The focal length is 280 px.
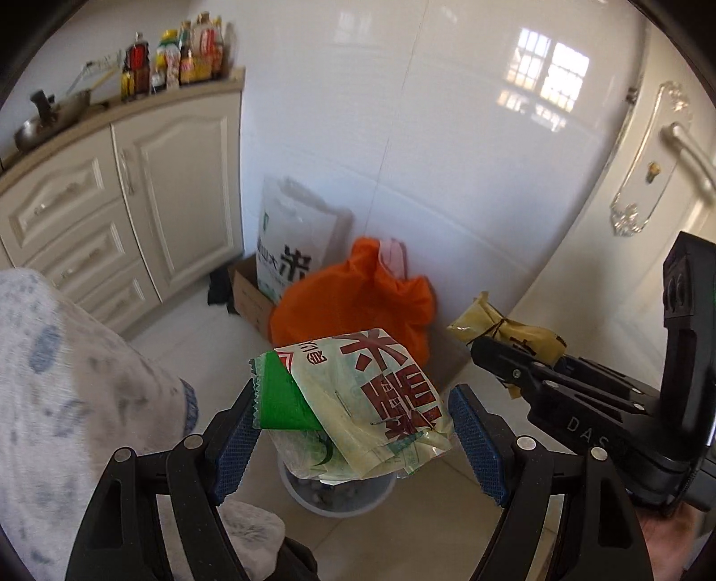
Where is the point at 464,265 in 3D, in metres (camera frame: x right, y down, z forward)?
(0.218, -0.098, 0.549)

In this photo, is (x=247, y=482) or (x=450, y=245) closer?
(x=450, y=245)

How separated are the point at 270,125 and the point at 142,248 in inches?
21.08

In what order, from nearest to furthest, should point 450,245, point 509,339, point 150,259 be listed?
point 509,339 < point 450,245 < point 150,259

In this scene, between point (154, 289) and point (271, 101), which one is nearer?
point (271, 101)

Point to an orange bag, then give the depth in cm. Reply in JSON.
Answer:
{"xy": [358, 299], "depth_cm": 60.2}

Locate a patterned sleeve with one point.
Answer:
[67, 380]

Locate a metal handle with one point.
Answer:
[675, 138]

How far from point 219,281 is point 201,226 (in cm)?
24.0

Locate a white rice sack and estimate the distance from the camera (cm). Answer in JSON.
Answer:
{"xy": [291, 233], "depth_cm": 64.2}

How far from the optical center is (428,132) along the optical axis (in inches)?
16.77

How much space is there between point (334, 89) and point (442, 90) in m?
0.246

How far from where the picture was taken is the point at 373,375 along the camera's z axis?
0.379ft

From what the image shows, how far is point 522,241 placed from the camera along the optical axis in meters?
0.439

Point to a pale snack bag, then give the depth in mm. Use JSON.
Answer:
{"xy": [371, 402], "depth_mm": 107}

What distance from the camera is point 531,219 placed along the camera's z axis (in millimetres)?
407

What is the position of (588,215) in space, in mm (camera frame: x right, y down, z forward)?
(289, -123, 247)

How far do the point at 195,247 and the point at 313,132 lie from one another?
0.593 metres

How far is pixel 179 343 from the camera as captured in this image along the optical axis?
849 mm

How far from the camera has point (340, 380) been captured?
11.0cm

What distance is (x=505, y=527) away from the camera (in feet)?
0.136

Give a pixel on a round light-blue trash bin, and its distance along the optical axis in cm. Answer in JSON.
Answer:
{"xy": [339, 496], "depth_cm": 62.9}

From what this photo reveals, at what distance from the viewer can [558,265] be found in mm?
318
